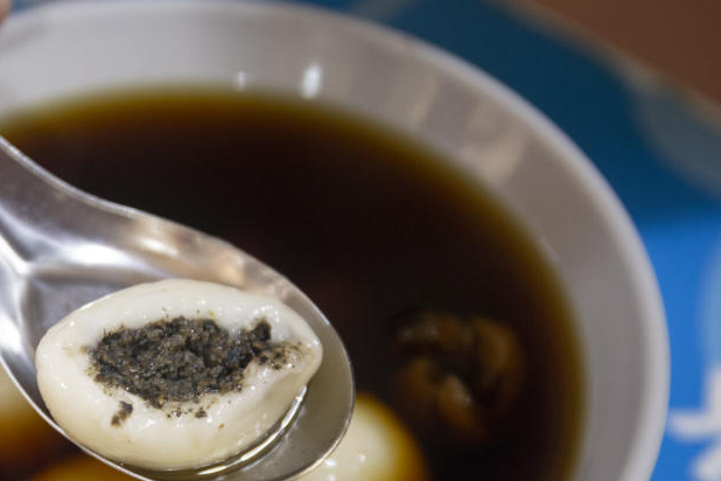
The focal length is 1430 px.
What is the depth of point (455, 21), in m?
0.260
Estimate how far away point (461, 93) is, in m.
0.209
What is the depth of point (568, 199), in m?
0.195
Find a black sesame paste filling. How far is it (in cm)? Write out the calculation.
Pixel: (183, 361)
Opposite edges: (90, 370), (295, 349)
Apparent size = sqrt((295 - 90)^2 + (370 - 349)^2) = 206 px
True size ≈ 2.5 cm
Depth = focal length * true size / apparent size = 1430 * 2.5 / 206 = 17.4 cm
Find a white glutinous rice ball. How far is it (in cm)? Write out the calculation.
Pixel: (170, 387)
Opposite edges: (40, 384), (320, 358)
Apparent size = sqrt((320 - 40)^2 + (384 - 358)^2) = 281 px
True size ≈ 3.5 cm
Depth = focal length * true size / apparent size = 1430 * 3.5 / 281 = 17.8 cm
